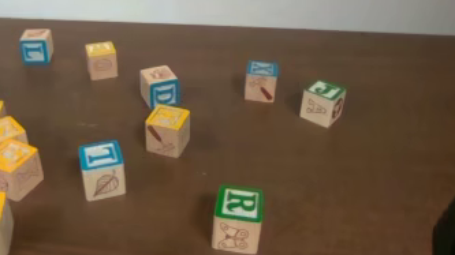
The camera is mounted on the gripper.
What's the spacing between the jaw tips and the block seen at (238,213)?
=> 7.9 inches
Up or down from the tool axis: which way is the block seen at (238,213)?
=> down
